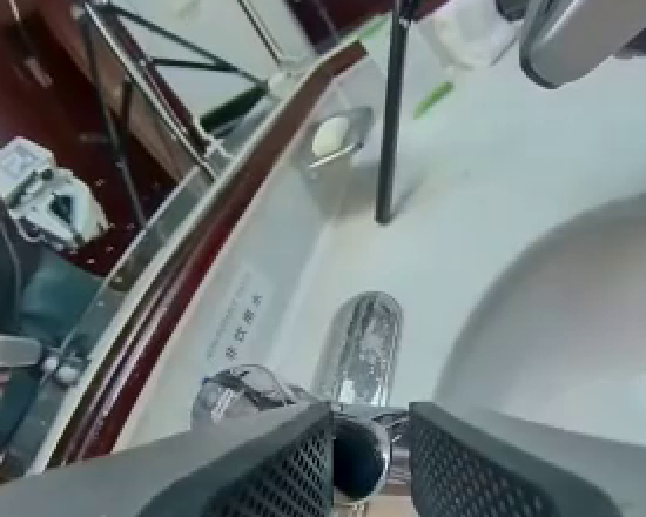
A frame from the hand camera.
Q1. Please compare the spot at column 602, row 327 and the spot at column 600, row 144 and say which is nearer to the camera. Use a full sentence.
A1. The spot at column 602, row 327 and the spot at column 600, row 144 differ in depth, and the closer of them is the spot at column 602, row 327.

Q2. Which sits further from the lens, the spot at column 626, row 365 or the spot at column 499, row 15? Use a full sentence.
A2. Out of the spot at column 499, row 15 and the spot at column 626, row 365, the one further from the camera is the spot at column 499, row 15.

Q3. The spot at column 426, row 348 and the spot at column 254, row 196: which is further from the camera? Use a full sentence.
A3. Checking the spot at column 426, row 348 against the spot at column 254, row 196, the farther from the camera turns out to be the spot at column 254, row 196.

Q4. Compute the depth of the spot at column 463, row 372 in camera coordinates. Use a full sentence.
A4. The distance between the camera and the spot at column 463, row 372 comes out to 0.225 meters.

